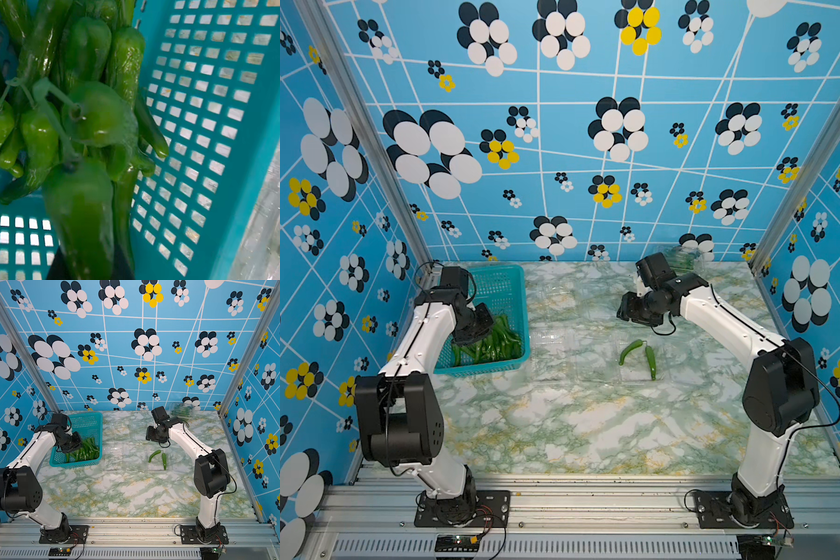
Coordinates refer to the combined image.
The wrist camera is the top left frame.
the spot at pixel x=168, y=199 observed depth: 191 mm
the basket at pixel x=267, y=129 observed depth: 158 mm
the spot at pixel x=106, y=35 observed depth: 135 mm
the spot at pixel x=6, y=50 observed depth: 164 mm
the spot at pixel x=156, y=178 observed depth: 199 mm
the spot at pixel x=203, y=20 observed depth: 191 mm
